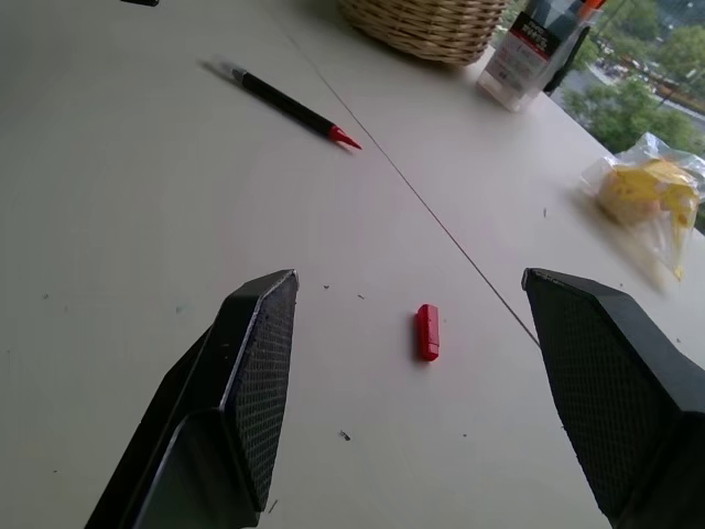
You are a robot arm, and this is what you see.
distance camera point column 410, row 165
That's 32.5 centimeters.
Quick check: how far is point column 602, row 450 from point column 280, row 139?
About 25.9 centimeters apart.
Taking 20 centimeters as the threshold, is point column 267, row 54 beyond it from the camera?
Yep.
Please tell me whether point column 372, row 466 or point column 354, row 279 is farther from the camera.
Point column 354, row 279 sits farther back.
